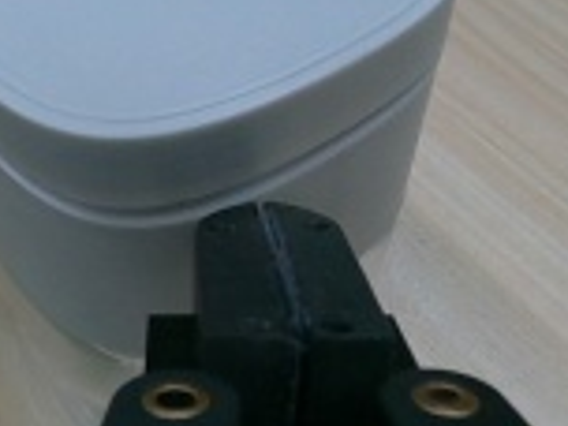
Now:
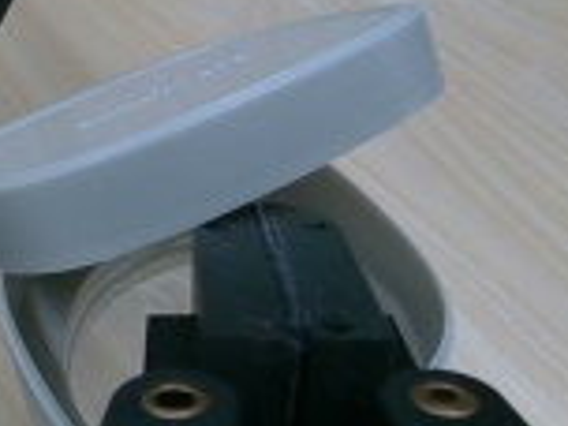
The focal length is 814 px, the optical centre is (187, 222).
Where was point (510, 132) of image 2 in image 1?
out of view
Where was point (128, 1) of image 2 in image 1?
out of view
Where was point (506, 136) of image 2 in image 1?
out of view
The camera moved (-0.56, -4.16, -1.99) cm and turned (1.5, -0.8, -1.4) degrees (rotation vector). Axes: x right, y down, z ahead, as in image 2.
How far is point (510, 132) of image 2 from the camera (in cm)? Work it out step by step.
Match in image 1: out of view, so can't triangulate
Depth ≈ 31.3 cm
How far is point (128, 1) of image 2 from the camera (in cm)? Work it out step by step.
Match in image 1: out of view, so can't triangulate
Depth ≈ 36.7 cm
